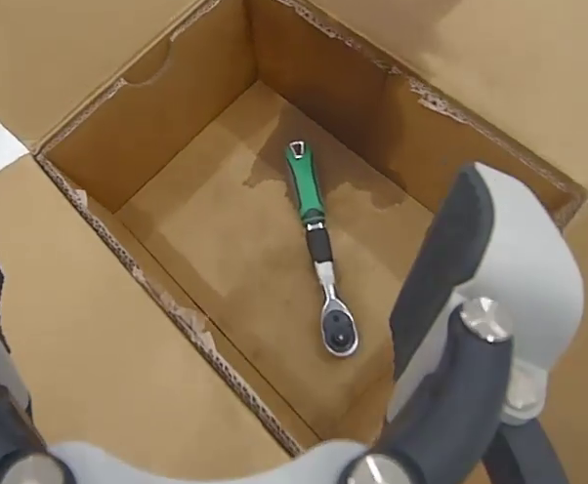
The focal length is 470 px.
Prompt: Could you work out the distance between the surface at (107, 136) and the box @ (60, 25)?
Response: 10.1 cm

Prompt: Okay, the surface at (90, 43) versus the surface at (146, 438): which one's closer to the camera?
Response: The surface at (146, 438)

Prompt: How far off is the box @ (60, 25) from whoever took this picture?
Response: 30.4 cm

Prompt: From the camera's point of view, is the surface at (107, 136) or the surface at (123, 362) farther away?
Response: The surface at (107, 136)

Prompt: How far is the surface at (123, 362) away from the surface at (85, 220)?
Response: 9.8 cm

Prompt: Distance from the surface at (473, 151) to the surface at (146, 438)?
Response: 27.4 cm

